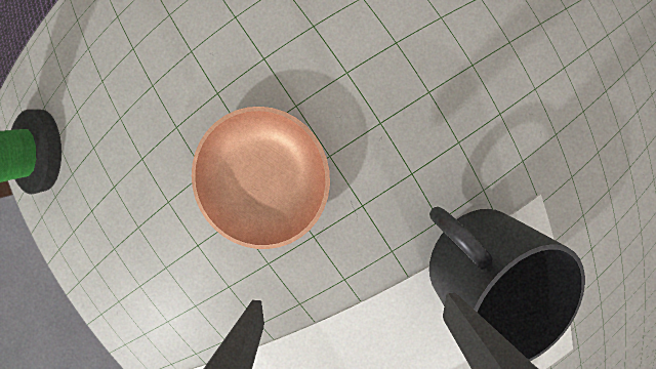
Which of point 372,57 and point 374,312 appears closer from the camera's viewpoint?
point 372,57

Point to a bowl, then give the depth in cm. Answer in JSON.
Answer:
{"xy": [260, 177], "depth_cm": 22.0}

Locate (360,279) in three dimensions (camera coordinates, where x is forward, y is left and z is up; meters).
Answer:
(0.235, -0.026, -0.075)

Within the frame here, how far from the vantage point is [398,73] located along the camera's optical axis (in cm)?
20.8

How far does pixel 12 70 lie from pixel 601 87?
0.649 m

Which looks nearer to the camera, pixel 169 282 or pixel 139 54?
pixel 139 54

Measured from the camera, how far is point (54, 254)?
0.247 meters

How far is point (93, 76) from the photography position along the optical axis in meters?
0.214

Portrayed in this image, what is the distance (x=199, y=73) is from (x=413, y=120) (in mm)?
166

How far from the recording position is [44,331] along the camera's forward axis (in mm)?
361

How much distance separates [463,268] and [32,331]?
697 mm

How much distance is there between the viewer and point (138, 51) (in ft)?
0.689

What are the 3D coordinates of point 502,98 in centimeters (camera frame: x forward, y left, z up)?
(20.8, -13.7, 6.7)

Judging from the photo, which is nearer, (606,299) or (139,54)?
(139,54)

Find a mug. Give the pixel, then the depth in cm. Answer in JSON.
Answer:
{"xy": [523, 291], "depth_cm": 20.5}

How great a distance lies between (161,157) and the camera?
0.224 m

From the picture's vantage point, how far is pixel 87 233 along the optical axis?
0.786ft

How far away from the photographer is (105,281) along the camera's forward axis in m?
0.248

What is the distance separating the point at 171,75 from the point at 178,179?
0.085m
